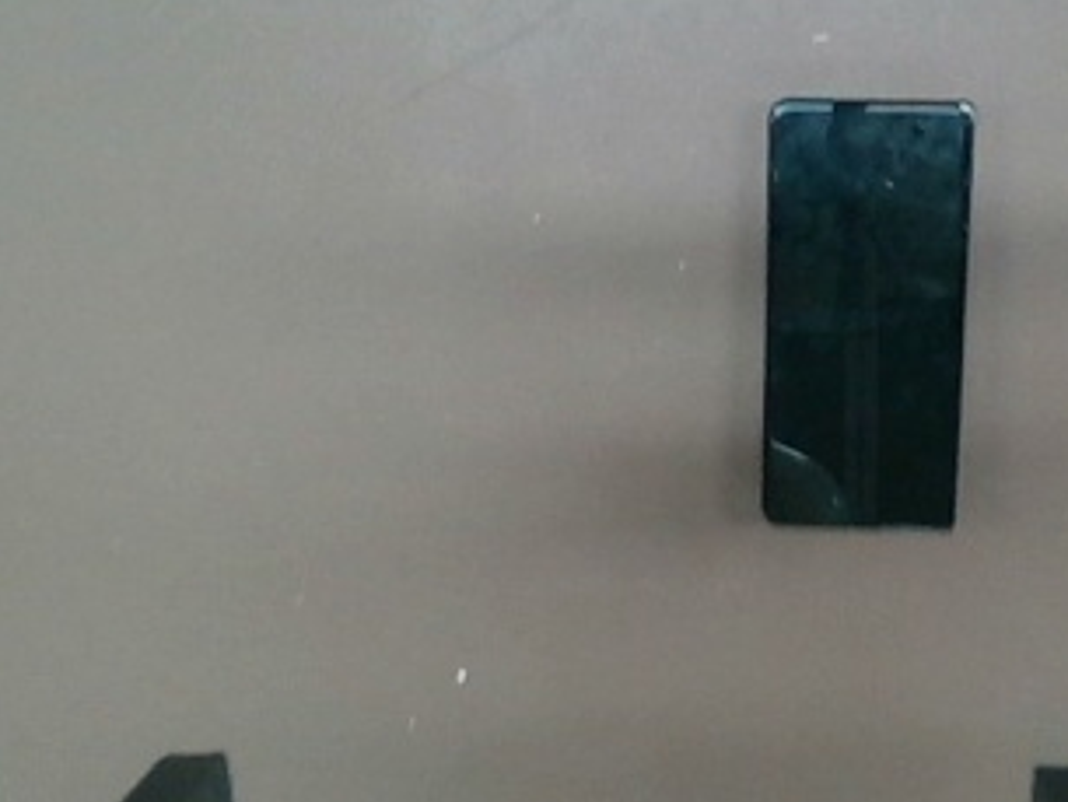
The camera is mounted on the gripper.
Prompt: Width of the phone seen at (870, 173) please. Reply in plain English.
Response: Somewhere near 2.7 in.

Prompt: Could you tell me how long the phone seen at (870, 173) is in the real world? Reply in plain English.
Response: About 6.0 in.

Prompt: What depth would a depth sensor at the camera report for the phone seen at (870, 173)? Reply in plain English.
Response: It's 18.6 in away.

